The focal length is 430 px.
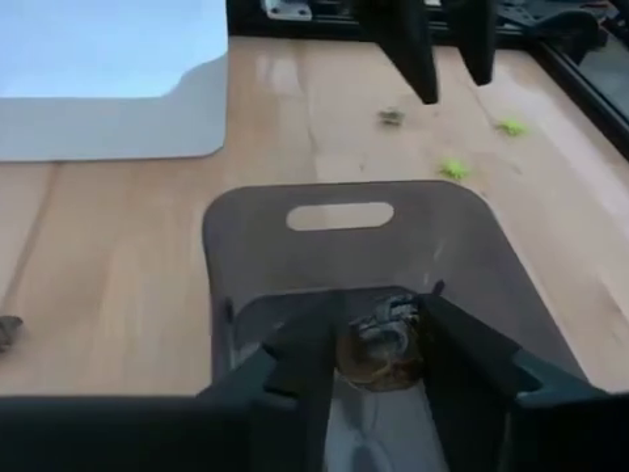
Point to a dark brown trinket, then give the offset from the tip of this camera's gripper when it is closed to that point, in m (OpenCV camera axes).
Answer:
(381, 353), offset (0.001, 0.008, -0.012)

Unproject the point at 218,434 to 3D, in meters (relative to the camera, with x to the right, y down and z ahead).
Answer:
(-0.008, 0.017, 0.037)

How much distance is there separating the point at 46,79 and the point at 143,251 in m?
0.22

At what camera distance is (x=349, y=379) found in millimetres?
98

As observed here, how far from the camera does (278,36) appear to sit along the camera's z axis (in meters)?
0.48

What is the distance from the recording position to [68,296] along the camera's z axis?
249 millimetres

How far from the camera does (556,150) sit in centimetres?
39.6

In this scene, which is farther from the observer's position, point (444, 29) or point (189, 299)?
point (444, 29)

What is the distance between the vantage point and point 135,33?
37.4 centimetres

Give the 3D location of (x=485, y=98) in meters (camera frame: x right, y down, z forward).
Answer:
(0.182, -0.145, 0.443)

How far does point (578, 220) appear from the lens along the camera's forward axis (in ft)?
1.09

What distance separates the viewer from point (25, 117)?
0.28 metres

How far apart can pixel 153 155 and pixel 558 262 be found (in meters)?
0.31

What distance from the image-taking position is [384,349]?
9.6 centimetres

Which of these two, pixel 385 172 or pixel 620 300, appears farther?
pixel 385 172

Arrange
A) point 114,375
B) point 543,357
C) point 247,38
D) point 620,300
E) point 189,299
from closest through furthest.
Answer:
1. point 543,357
2. point 114,375
3. point 189,299
4. point 620,300
5. point 247,38

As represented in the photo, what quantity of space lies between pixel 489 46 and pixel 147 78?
296mm

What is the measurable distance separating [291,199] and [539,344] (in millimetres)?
127
